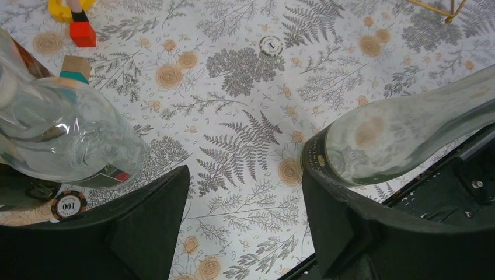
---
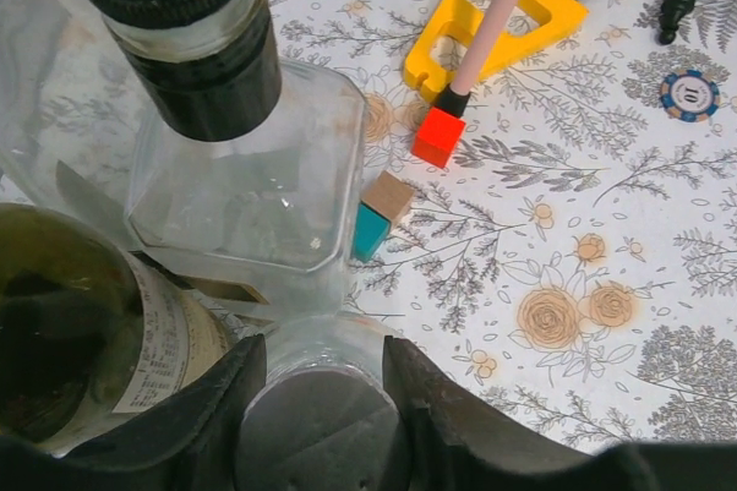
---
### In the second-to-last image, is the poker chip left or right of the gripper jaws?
Left.

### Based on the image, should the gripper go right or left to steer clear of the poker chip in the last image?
Left.

